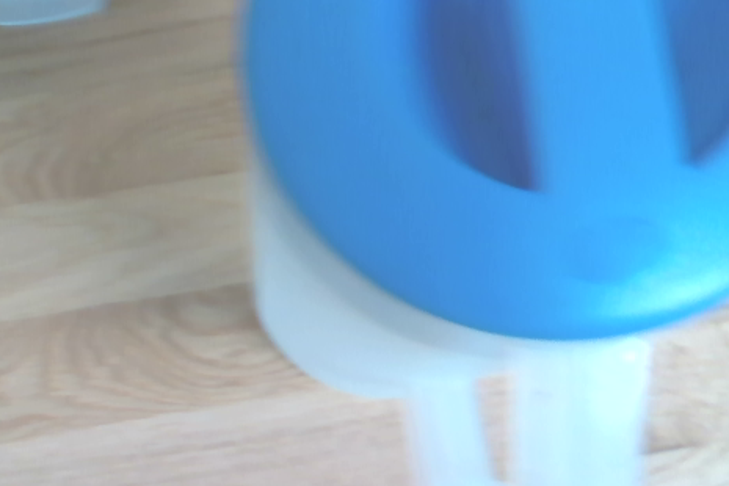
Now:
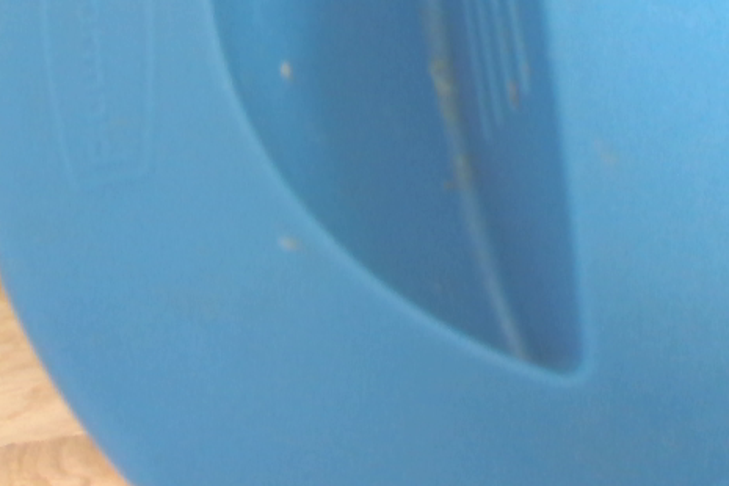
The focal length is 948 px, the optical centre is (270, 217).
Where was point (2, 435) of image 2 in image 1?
[100, 297]
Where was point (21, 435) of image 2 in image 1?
[114, 298]
